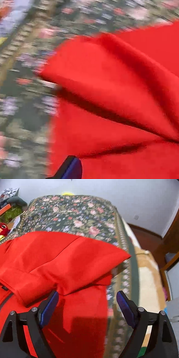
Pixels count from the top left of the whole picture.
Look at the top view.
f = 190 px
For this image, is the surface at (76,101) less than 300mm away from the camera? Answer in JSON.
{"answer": true}
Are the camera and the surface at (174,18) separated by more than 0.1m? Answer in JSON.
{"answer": true}
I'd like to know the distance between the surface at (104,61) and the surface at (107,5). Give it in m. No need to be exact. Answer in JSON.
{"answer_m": 0.19}
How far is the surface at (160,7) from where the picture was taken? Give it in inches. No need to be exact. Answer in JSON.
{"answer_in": 12}
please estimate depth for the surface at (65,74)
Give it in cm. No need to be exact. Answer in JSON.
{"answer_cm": 20}
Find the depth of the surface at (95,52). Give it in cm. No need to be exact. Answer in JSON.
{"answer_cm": 25}
